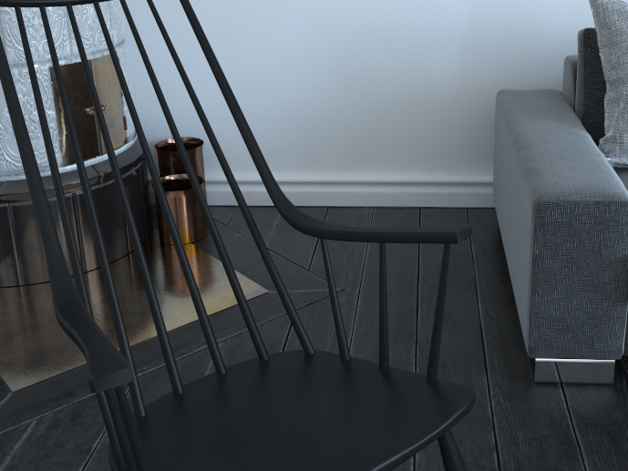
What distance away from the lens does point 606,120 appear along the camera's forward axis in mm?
2184

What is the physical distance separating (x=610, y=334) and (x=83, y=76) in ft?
5.49

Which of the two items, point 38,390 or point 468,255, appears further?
point 468,255

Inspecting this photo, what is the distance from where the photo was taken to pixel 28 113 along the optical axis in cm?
239

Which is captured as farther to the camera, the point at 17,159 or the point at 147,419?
the point at 17,159

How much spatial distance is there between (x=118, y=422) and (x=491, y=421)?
39.2 inches

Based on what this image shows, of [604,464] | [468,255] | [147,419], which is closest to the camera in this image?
[147,419]

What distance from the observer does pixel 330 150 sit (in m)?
2.98

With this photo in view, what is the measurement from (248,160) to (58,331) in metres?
1.02

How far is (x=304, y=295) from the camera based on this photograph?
7.92 ft

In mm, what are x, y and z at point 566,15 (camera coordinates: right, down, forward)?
(871, -755, 2661)

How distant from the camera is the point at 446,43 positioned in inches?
108

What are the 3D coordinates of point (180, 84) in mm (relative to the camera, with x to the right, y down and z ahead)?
(-490, -557, 2947)

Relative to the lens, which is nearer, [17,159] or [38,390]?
[38,390]

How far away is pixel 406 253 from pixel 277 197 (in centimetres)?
124

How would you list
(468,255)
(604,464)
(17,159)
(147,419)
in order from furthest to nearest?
(468,255) → (17,159) → (604,464) → (147,419)

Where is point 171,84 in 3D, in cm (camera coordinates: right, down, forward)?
(-52, -56, 295)

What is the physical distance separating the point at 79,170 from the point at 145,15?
1640 mm

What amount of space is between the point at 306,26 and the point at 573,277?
4.71ft

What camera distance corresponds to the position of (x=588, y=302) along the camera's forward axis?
5.99 ft

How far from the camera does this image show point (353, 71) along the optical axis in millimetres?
2842

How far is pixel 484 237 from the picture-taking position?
2728 mm

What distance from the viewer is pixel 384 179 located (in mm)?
2973
